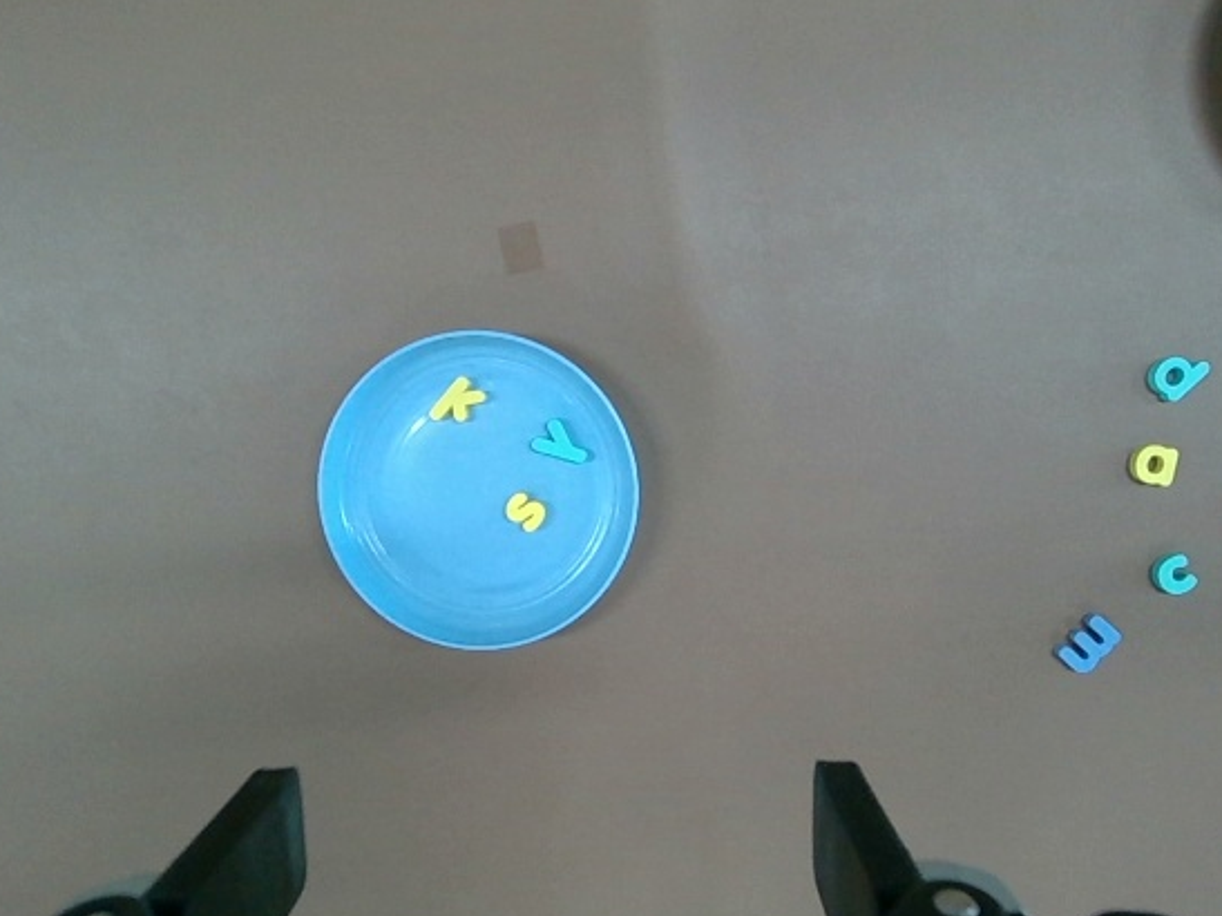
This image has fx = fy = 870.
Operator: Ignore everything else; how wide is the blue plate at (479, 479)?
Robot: 19.6 centimeters.
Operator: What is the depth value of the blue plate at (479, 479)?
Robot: 54.9 centimeters.
